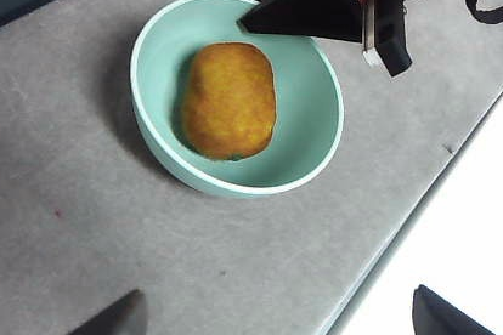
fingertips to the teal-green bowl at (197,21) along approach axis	22.3 cm.
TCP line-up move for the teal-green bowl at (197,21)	Left by 4.9 cm / up by 4.0 cm.
